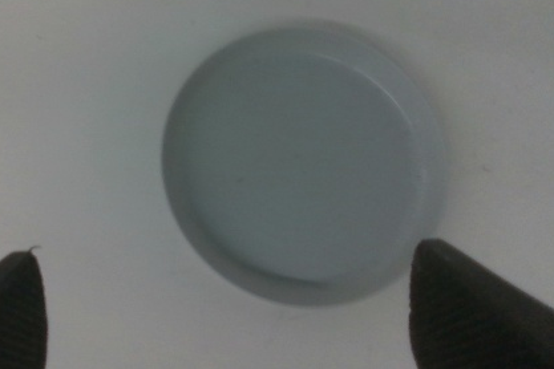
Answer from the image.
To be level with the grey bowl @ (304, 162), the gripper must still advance 25.8 cm.
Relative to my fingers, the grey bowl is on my right.
